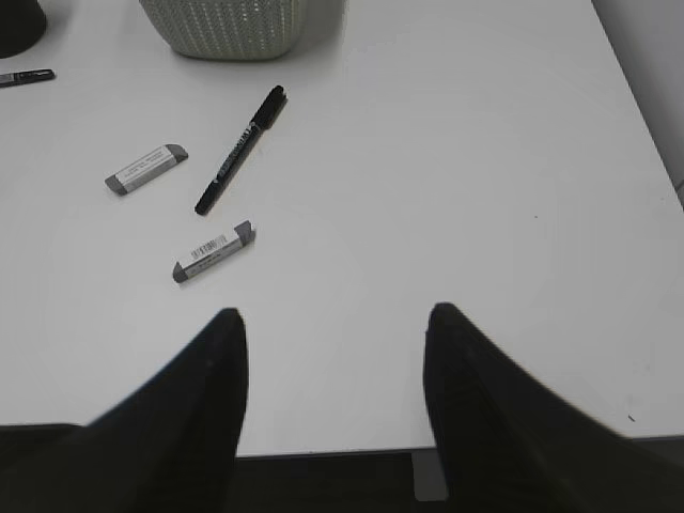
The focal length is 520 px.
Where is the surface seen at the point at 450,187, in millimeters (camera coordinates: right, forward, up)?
(83, 411, 38)

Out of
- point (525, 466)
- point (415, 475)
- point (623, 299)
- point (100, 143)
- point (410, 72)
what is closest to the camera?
point (525, 466)

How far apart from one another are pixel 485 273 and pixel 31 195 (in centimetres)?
34.9

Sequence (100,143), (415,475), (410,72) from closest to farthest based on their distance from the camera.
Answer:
(415,475) < (100,143) < (410,72)

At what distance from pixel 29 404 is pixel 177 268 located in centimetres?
12.1

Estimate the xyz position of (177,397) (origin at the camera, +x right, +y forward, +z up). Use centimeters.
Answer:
(-2.6, 8.2, -2.5)

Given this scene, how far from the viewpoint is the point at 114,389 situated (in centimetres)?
33.5

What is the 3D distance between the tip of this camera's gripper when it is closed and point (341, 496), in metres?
0.24

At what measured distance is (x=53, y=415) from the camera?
0.33 metres

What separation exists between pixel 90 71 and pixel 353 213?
11.07 inches

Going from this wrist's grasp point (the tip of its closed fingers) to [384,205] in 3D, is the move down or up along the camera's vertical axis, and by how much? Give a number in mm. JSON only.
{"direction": "up", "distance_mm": 49}

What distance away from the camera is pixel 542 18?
51.0 centimetres

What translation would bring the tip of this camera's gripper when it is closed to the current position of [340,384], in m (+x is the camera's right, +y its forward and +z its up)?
(-0.001, 0.214, -0.069)

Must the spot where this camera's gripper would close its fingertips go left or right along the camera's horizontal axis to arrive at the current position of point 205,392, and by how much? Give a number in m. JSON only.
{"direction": "left", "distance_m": 0.022}

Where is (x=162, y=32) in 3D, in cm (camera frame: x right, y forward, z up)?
(-15.6, 45.6, 17.6)

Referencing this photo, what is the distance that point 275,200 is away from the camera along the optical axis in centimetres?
40.5

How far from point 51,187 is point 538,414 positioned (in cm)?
42.8

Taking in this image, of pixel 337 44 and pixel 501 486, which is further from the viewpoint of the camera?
pixel 337 44

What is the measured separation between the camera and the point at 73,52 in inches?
19.27

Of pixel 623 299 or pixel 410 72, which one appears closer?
pixel 623 299

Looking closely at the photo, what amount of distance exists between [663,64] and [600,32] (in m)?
0.08

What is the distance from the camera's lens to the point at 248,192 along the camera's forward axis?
1.342 feet

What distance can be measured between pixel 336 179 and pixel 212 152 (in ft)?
0.34

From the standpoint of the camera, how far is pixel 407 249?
383 millimetres

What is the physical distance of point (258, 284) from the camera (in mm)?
370

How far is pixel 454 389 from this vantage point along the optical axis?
0.320ft

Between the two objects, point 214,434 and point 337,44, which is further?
point 337,44
